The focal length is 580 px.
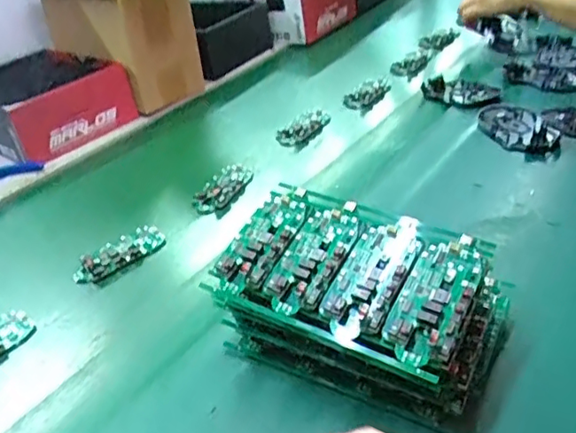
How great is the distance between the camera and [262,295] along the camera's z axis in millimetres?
426

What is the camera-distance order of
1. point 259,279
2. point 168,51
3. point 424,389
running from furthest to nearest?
point 168,51, point 259,279, point 424,389

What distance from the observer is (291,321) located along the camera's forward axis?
0.41 metres

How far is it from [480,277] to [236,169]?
37.6cm

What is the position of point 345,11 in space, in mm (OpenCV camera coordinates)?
(99, -356, 1007)

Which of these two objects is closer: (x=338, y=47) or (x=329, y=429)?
(x=329, y=429)

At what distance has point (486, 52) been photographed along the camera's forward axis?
92.7 centimetres

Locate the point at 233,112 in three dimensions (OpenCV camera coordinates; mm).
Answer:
(-78, -149, 827)

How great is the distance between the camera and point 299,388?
1.441 ft

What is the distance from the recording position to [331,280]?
0.42 m

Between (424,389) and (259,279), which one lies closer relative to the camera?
(424,389)

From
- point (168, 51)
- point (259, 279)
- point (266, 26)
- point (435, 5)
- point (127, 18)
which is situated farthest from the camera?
point (435, 5)

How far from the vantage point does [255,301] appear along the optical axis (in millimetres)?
426

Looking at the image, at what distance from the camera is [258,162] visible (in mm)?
724

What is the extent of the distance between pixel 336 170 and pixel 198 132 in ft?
0.79

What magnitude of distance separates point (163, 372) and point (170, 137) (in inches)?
17.79

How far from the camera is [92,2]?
773 millimetres

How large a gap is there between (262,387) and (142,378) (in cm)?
9.7

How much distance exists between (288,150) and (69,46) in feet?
1.26

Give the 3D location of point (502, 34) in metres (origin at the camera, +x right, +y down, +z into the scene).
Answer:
(0.308, -0.261, 0.831)

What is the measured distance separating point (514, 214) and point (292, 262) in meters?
0.26

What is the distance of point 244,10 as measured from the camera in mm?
1045

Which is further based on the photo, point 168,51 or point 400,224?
point 168,51
